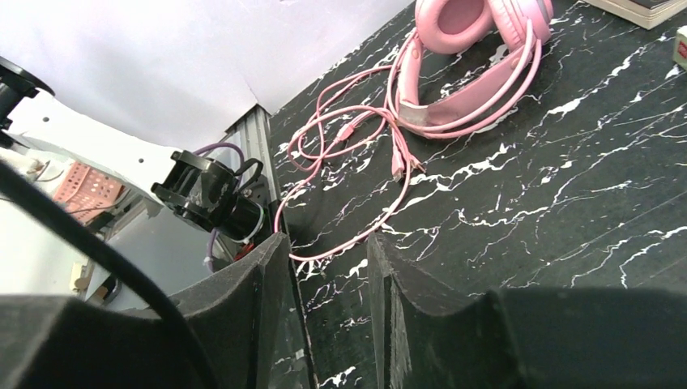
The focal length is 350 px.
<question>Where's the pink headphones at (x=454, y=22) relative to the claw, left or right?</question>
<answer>right</answer>
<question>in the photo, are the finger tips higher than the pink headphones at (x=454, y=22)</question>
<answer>No.</answer>
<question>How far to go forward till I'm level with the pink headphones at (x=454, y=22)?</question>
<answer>The pink headphones at (x=454, y=22) is 36.8 centimetres ahead.</answer>
